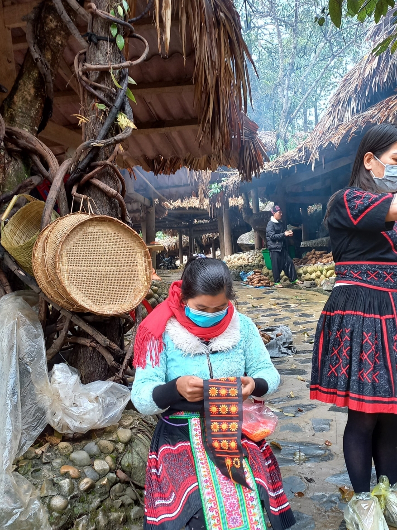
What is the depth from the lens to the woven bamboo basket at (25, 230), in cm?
198.4
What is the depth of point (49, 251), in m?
1.729
